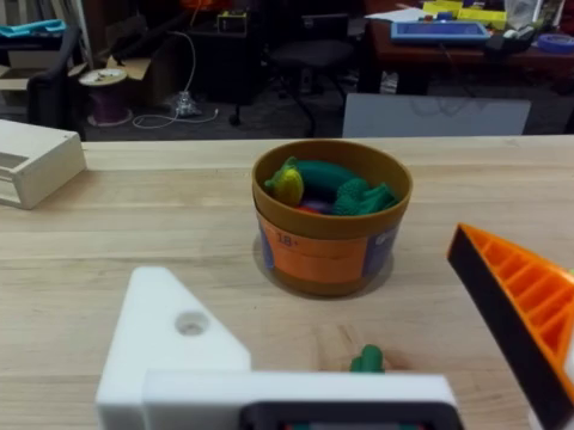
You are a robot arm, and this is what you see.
Operator: what is distance of the small dark-green vegetable seen at (x=367, y=357) to the camera
Robot: About 31.6 cm.
Operator: At what distance from the camera does the orange bucket seen at (x=329, y=244) appear?
Robot: Maybe 35.0 cm.
Operator: Estimate the orange bucket seen at (x=329, y=244)'s real width, not how big it looks in the image.
Robot: 12.0 cm, roughly.
